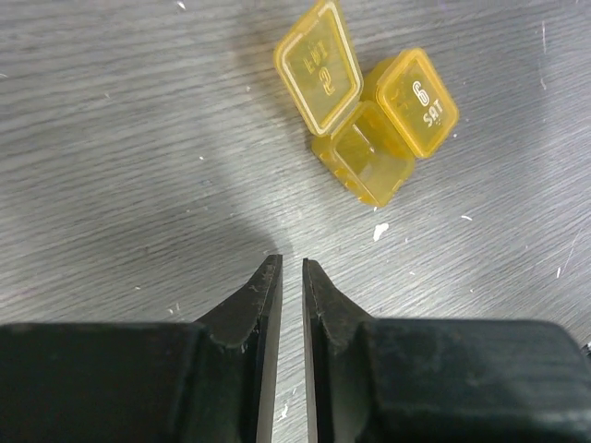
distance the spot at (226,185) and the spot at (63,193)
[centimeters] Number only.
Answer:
5.7
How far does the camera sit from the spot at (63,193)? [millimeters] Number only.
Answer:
122
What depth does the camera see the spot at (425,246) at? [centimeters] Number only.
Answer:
20.4
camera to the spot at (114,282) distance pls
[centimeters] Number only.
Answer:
13.5
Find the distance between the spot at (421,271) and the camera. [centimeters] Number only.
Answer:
20.7
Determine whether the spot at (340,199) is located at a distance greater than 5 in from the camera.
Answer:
yes
